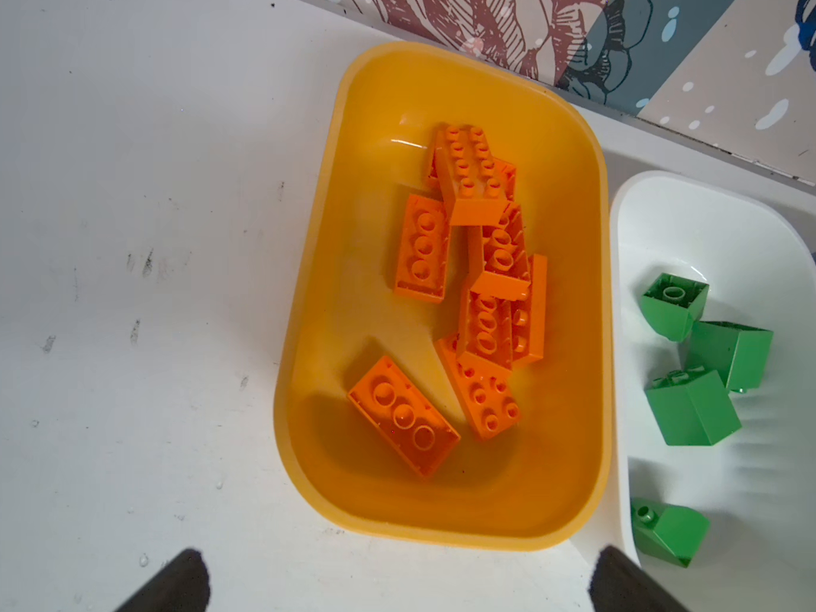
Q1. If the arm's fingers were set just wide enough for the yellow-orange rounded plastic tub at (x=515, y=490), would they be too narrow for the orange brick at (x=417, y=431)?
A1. No.

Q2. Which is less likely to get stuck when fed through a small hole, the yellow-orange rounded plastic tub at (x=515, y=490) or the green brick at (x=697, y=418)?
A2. The green brick.

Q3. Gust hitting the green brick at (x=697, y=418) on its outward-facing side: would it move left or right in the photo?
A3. Left.

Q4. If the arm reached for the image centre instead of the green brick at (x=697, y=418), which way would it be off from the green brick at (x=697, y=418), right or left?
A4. Left.

